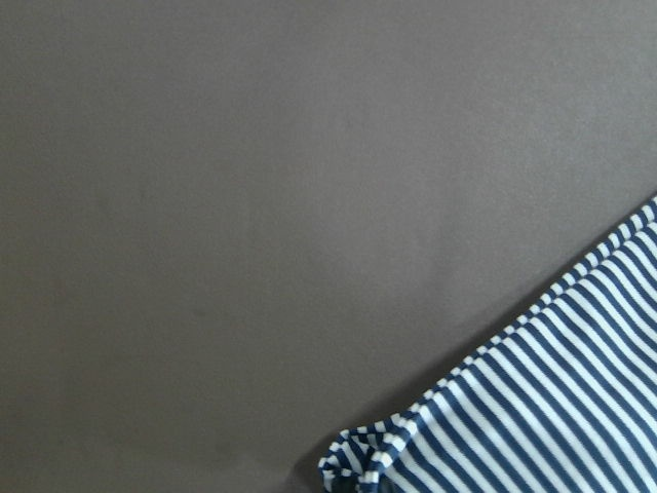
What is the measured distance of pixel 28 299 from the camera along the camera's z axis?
157mm

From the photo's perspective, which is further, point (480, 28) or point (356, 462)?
point (480, 28)

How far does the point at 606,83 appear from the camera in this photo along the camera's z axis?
0.186m

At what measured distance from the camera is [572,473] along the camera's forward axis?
157 millimetres

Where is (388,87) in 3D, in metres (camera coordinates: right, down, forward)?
(0.022, -0.060, 0.177)

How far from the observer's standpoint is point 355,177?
6.80 inches

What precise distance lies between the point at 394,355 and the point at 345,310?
0.024 m

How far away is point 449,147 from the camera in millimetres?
177

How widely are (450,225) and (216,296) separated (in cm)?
8.7

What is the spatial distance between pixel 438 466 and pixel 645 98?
6.34 inches

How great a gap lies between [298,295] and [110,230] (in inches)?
2.65

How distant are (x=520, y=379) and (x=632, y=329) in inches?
1.91

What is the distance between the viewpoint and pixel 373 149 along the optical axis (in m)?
0.174

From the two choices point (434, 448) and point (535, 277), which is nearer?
point (434, 448)

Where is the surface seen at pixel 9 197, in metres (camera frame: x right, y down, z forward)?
(-0.107, -0.017, 0.159)

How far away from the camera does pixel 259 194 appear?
16.8 centimetres

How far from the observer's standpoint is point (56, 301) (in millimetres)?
158

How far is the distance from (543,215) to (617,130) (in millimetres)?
46

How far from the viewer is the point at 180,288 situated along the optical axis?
0.533 ft

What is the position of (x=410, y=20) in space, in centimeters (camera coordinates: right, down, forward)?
(3.1, -8.6, 18.0)
